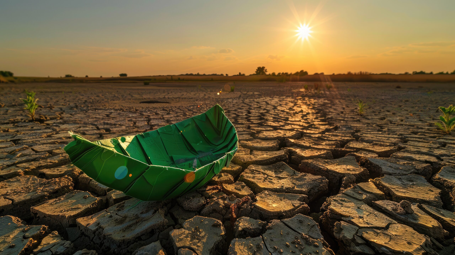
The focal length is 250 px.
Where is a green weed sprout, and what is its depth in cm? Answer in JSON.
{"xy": [30, 103], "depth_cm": 99.9}
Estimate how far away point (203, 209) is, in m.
0.421
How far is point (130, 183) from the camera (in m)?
0.360
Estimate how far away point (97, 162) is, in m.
0.352
